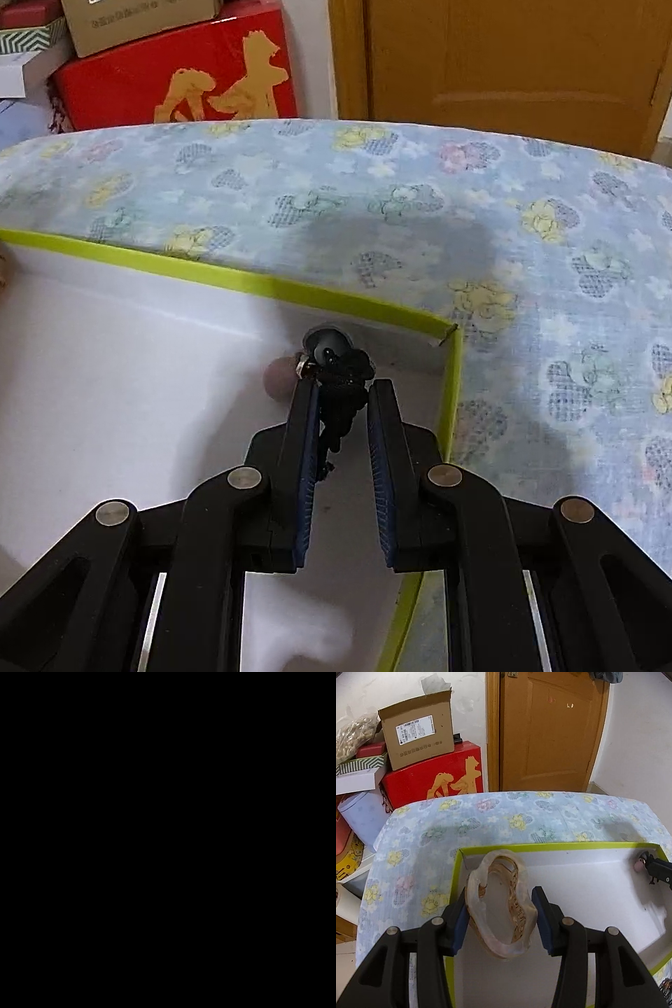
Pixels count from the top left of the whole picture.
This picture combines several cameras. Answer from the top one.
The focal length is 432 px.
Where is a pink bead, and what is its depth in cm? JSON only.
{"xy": [278, 375], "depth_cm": 14.0}
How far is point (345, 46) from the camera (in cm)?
75.1
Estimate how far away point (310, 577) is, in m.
0.11
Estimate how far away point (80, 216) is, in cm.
22.3
